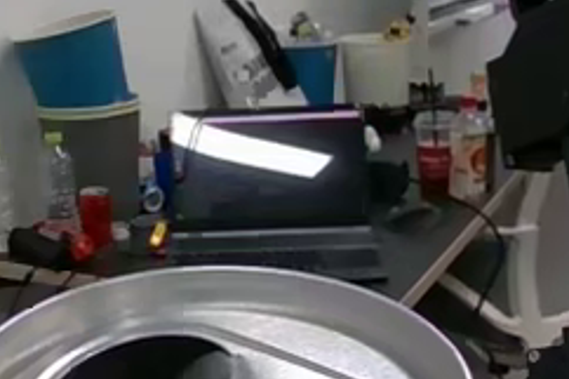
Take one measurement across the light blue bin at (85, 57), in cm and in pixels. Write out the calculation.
Real size ≈ 17.7 cm
Opposite edges: (26, 75), (120, 54)
Size in the image = sqrt((120 - 26)^2 + (75 - 54)^2) = 96 px
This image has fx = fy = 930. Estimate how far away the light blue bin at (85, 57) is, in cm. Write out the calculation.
Distance from the camera = focal length * real size / size in the image = 930 * 17.7 / 96 = 171.5 cm
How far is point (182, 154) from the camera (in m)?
1.698
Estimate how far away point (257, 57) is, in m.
2.380
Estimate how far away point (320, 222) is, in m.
1.650
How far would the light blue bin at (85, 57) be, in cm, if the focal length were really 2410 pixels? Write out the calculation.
Distance from the camera = focal length * real size / size in the image = 2410 * 17.7 / 96 = 444.3 cm
